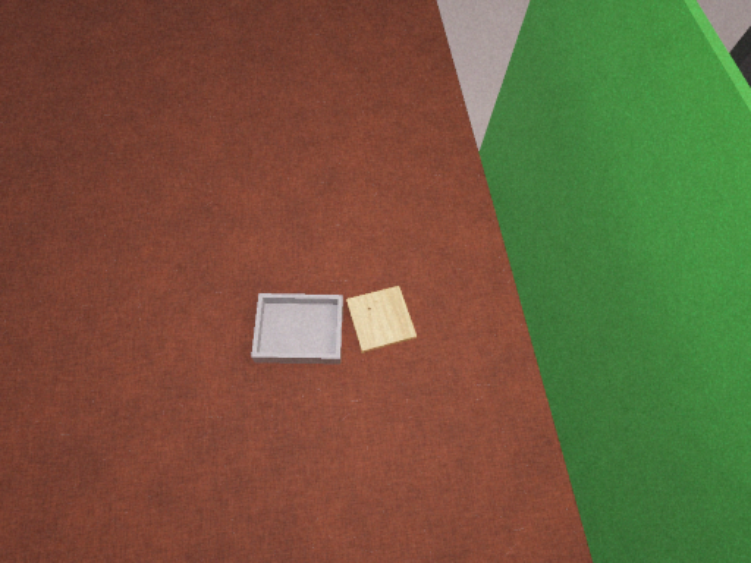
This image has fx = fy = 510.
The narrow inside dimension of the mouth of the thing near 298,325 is 84 millimetres.
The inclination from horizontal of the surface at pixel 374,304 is 0 deg.
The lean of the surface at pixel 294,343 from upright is 90 deg.
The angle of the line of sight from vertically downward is 26 deg.
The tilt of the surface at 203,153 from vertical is 90 deg.
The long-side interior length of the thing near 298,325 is 110 millimetres.
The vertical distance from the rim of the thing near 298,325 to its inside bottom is 21 millimetres.
